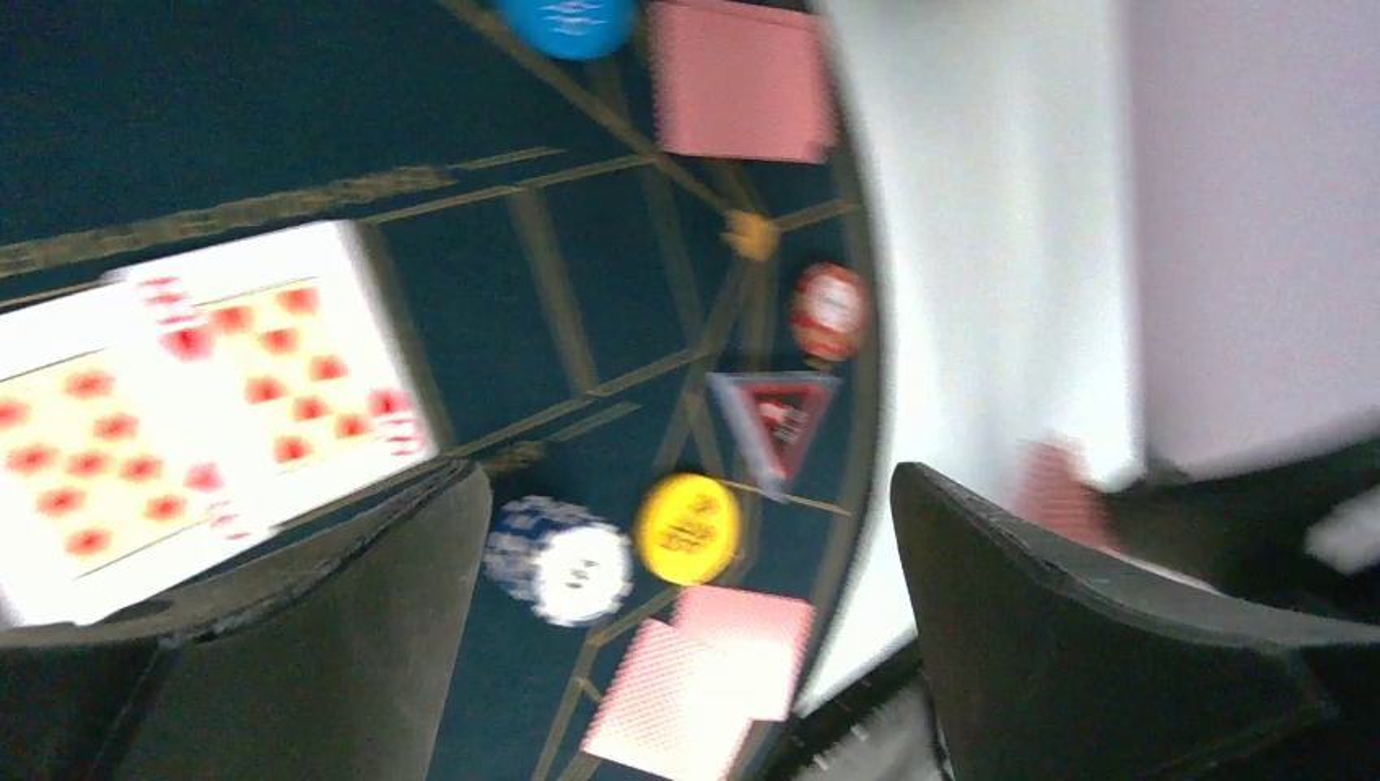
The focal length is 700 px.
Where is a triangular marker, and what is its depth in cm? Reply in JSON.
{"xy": [773, 405], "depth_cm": 34.6}
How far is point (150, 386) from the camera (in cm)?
20.7
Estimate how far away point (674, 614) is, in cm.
32.8
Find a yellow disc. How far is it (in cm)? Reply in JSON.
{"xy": [687, 521], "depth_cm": 32.2}
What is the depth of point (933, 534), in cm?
12.3
